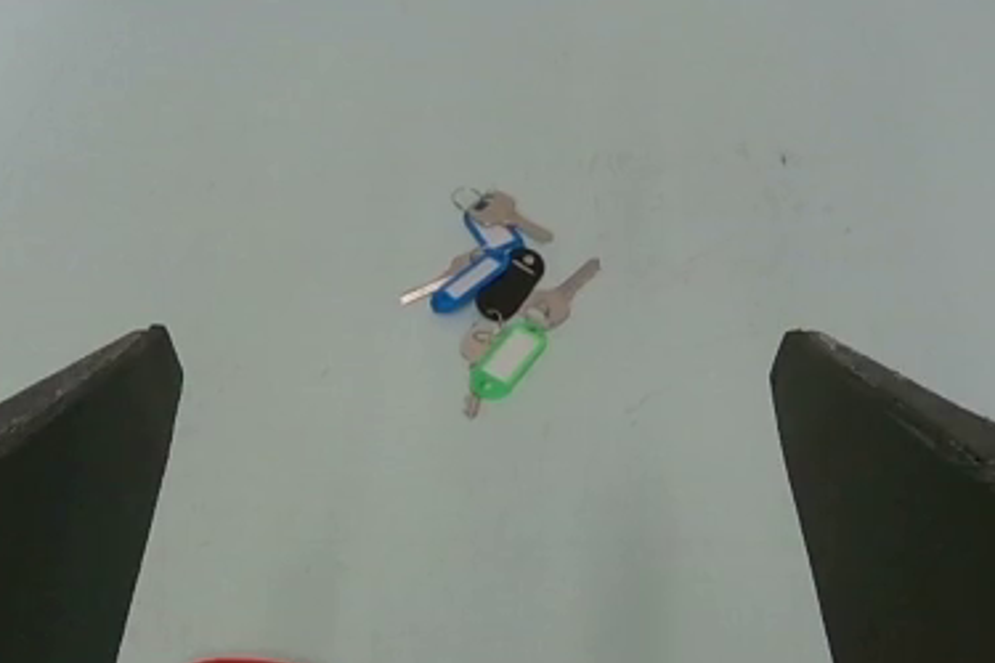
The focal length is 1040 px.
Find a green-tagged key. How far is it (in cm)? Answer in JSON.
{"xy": [518, 346], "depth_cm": 51.1}
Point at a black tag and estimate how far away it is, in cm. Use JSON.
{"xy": [508, 293], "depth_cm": 53.0}
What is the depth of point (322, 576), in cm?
44.5
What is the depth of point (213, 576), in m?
0.453
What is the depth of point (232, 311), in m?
0.558
